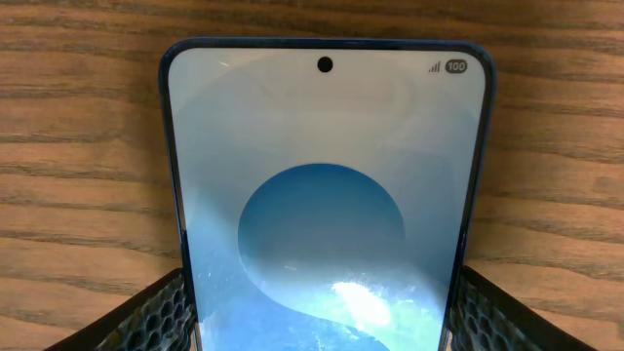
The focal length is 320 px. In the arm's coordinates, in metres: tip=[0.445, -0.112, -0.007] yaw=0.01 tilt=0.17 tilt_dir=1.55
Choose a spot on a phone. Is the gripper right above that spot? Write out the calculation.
Phone: pixel (322, 175)
Where the gripper would land: (311, 288)
Gap right in the image: about 0.003 m
Gap up in the image: about 0.038 m
Image right, in the arm's axes = (cos(yaw), sin(yaw)) = (cos(0.01), sin(0.01)) = (1.000, 0.010)
Image up, in the arm's axes = (-sin(yaw), cos(yaw)) = (-0.010, 1.000)
Move = gap right * image right + gap up * image up = 0.003 * (1.000, 0.010) + 0.038 * (-0.010, 1.000) = (0.003, 0.038) m
New position = tip + move = (0.445, -0.112) + (0.003, 0.038) = (0.448, -0.074) m
Distance to move = sqrt(0.003^2 + 0.038^2) = 0.038 m
Lined up (within 0.02 m)? 0.038 >= 0.02, so no
